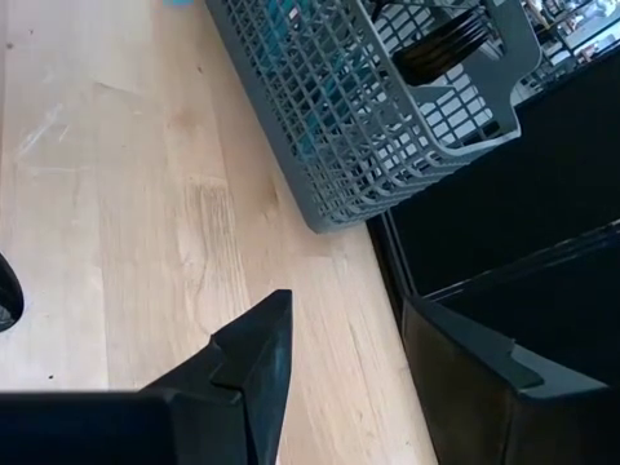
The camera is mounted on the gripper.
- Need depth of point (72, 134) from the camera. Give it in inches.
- approx. 9.7 inches
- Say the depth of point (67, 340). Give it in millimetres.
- approx. 200 millimetres
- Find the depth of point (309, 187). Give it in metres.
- approx. 0.350 metres
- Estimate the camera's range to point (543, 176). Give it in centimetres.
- approx. 121.1 centimetres
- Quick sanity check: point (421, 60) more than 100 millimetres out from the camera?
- yep
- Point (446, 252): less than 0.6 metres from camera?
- nope
